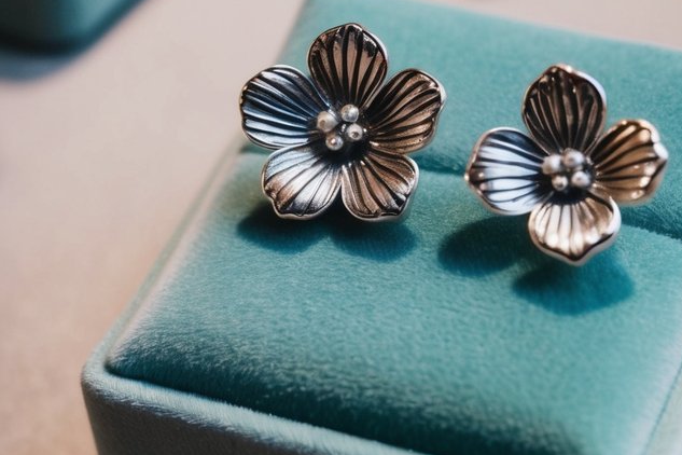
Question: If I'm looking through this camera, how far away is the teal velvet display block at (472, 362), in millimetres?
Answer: 199 millimetres.

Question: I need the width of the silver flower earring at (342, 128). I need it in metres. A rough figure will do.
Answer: It's about 0.02 metres across.

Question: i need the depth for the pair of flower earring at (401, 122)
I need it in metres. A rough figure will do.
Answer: Somewhere near 0.21 metres.

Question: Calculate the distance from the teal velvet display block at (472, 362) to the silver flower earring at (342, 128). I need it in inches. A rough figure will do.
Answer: Best guess: 1 inch.

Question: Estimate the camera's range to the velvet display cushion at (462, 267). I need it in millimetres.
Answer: 207 millimetres, roughly.

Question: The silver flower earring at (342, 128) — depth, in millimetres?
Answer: Maybe 216 millimetres.

